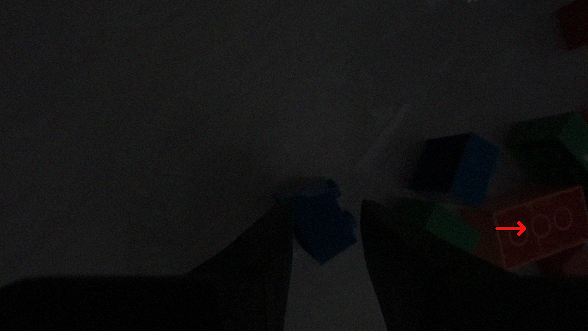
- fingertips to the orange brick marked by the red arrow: 12.7 centimeters
